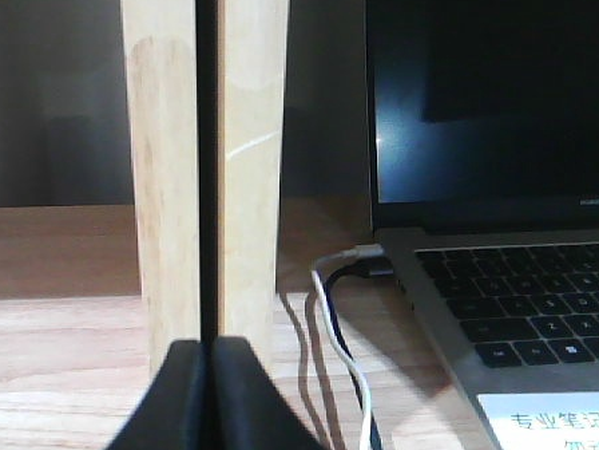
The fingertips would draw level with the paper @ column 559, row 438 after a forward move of 12.8 centimetres.
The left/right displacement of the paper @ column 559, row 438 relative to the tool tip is 15.4 centimetres to the right.
